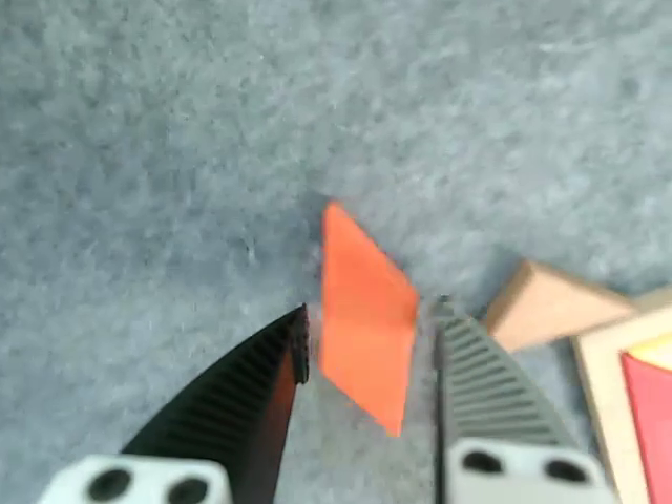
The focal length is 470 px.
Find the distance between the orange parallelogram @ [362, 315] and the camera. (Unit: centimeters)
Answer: 12.8 centimeters
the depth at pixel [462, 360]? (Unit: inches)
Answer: 3.9 inches
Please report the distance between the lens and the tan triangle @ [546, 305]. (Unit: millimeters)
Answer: 124 millimeters
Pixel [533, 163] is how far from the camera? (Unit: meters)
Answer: 0.115 meters
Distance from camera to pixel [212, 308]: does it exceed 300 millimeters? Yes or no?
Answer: no
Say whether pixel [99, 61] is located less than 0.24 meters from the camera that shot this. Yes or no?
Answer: yes
